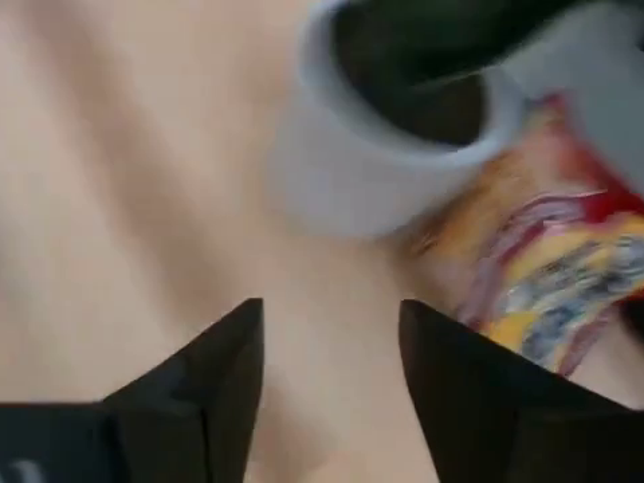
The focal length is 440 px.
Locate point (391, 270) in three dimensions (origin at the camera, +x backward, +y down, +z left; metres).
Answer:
(-0.211, 0.014, -0.032)

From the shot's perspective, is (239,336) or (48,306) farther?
(48,306)

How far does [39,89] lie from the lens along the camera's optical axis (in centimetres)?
18.4

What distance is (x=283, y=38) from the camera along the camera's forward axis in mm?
239

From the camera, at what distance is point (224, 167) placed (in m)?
0.201

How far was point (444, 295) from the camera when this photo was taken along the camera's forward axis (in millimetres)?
216

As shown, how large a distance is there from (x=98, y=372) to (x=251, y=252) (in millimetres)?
76

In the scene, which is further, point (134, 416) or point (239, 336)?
point (239, 336)

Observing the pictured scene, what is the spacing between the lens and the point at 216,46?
22.3 cm

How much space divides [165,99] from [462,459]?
192 millimetres

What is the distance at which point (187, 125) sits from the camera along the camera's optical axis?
202 mm

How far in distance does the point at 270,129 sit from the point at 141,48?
0.245ft

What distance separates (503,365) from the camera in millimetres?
73

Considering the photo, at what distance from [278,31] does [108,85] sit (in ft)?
0.319

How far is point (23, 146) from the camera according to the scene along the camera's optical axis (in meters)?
0.174

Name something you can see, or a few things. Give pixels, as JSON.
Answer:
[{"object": "white pot", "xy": [393, 149]}]

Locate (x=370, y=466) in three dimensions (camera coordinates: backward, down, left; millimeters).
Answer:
(-177, 91, -19)

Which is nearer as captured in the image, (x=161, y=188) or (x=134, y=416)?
(x=134, y=416)
